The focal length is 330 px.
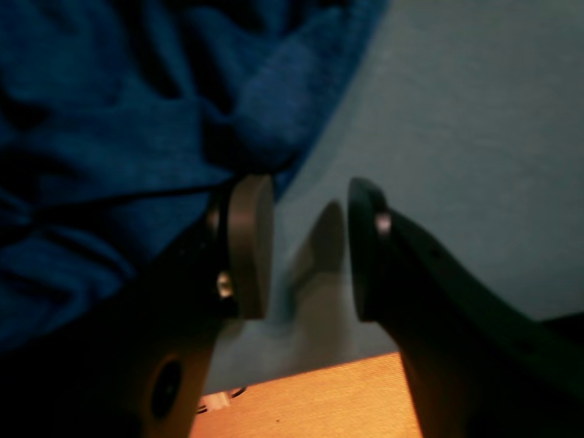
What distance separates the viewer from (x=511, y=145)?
12.0 centimetres

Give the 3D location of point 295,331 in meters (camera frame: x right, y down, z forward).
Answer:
(0.002, 0.043, 0.127)

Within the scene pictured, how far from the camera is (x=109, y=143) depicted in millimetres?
123

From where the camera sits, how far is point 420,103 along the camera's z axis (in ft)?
0.390

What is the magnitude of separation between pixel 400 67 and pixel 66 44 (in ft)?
0.389

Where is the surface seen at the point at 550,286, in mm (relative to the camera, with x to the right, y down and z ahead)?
(103, 27, 127)

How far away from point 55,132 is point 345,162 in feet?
0.342

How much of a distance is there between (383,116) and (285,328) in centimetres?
8.7

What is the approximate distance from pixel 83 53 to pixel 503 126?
0.506 ft

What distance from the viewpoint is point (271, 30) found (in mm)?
117

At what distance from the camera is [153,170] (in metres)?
0.122

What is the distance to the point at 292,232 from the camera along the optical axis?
0.403 feet

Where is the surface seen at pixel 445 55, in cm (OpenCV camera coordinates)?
(5.5, -5.9, 11.7)

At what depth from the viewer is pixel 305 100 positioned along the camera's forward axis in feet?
0.386

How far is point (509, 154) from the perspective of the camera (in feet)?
0.395

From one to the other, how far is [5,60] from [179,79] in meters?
0.060

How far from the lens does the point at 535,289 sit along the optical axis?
0.127 meters

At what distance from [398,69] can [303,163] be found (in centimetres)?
4.8
